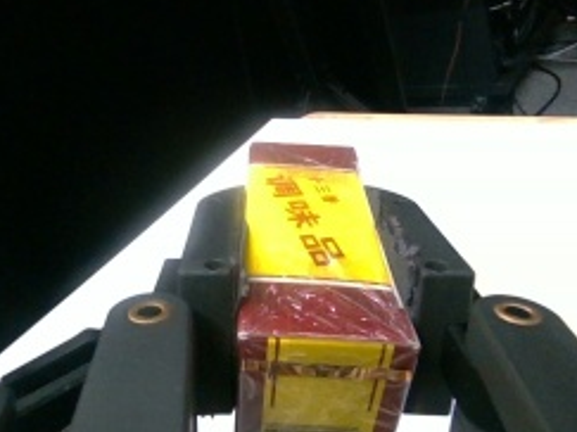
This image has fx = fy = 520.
Depth reading at the spot at pixel (207, 108)? (Unit: centimetres)
Answer:
The spot at pixel (207, 108) has a depth from the camera of 143 centimeters.
Where along the depth axis is the spot at pixel (257, 100), counting from the camera? (Unit: centimetres)
Answer:
The distance between the lens and the spot at pixel (257, 100) is 158 centimeters.
What's the extra depth of the spot at pixel (359, 60) beyond the box near (316, 281)? (Unit: centimetres)
Answer:
Subtracting the depth of the box near (316, 281) from that of the spot at pixel (359, 60) gives 175 centimeters.
What distance is there between the box near (316, 281) and the spot at pixel (359, 60)? (Unit: centimetres)
Answer:
The direct distance between the box near (316, 281) and the spot at pixel (359, 60) works out to 185 centimeters.
